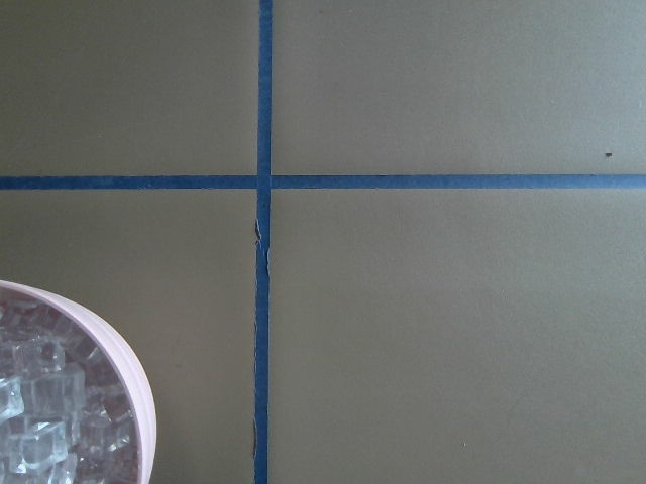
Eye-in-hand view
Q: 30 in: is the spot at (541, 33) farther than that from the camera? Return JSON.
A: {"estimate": false}
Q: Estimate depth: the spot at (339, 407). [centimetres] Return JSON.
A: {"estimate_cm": 35.0}
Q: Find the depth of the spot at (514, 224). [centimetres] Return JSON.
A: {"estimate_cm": 35.2}
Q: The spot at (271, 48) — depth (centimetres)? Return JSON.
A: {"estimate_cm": 36.0}
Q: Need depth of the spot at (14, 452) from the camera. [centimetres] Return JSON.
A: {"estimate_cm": 29.2}
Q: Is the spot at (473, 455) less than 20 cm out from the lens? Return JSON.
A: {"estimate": false}
